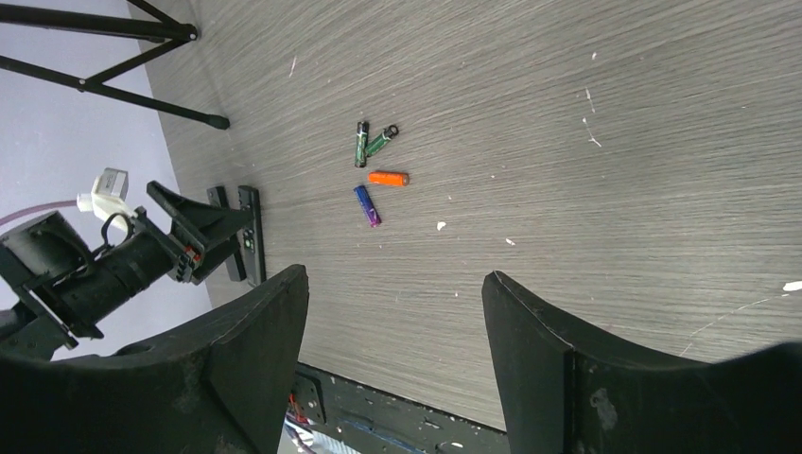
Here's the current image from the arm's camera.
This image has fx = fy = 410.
> In the direction the gripper is pointing, how far off is the orange battery?
[A] 342mm
[B] 623mm
[C] 187mm
[D] 103mm
C
> How far must the arm move sideways so the gripper is aligned with the orange battery? A rough figure will do.
left by 9mm
